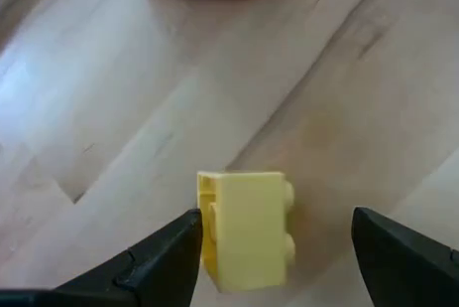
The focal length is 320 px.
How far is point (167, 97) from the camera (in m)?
0.126
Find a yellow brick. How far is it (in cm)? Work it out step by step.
Location: (246, 228)
Edge pixels: (245, 173), (247, 290)
Size in pixels = √((247 − 245)² + (290 − 173)²) = 117 px
True size ≈ 3.5 cm
Depth = focal length × true size ÷ size in pixels = 320 × 3.5 ÷ 117 = 9.6 cm
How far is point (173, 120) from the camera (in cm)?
12.5
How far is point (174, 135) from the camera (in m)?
0.125
